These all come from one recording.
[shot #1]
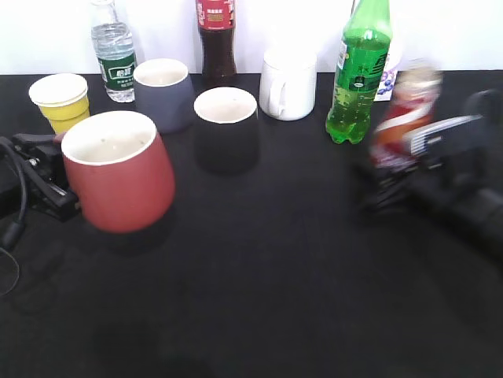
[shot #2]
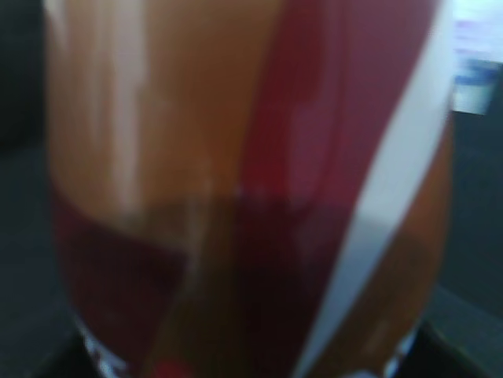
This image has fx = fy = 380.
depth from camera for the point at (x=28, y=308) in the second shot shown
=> 4.8 inches
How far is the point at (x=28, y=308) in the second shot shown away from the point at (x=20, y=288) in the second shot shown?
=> 0.3 inches
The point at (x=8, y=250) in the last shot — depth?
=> 5.3 inches
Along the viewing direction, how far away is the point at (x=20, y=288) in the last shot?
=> 5.0 inches
